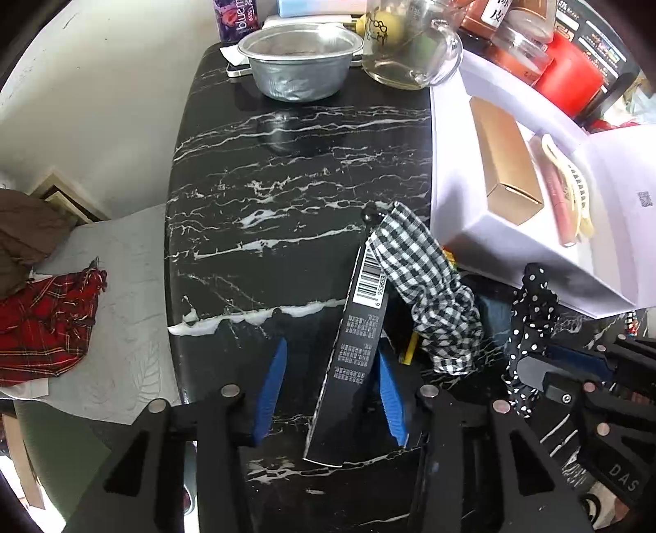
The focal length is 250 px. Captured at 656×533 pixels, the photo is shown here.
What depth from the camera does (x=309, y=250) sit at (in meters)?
0.141

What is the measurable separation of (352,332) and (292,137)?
141mm

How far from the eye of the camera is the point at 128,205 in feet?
1.648

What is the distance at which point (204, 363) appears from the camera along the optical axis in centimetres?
12.2

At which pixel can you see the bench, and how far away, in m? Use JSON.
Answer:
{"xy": [286, 184], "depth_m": 0.151}

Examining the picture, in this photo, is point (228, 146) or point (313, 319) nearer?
point (313, 319)

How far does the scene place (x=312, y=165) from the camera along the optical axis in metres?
0.156

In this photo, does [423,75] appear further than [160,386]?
No

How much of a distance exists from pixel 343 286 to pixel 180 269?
9.8 centimetres

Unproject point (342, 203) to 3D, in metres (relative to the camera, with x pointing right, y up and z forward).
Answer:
(0.010, 0.045, 0.149)

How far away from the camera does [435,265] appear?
9.8 centimetres

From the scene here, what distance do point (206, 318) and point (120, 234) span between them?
0.513m

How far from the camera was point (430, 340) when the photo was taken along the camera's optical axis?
0.358 ft

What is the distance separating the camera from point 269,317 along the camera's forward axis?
5.13 inches

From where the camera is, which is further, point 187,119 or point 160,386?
point 160,386

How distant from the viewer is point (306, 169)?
15.5 centimetres

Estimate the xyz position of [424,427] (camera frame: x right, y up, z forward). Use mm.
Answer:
(30, -46, 64)

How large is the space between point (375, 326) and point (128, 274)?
0.525 meters

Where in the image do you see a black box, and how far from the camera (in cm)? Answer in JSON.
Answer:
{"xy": [352, 361], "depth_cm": 10.3}
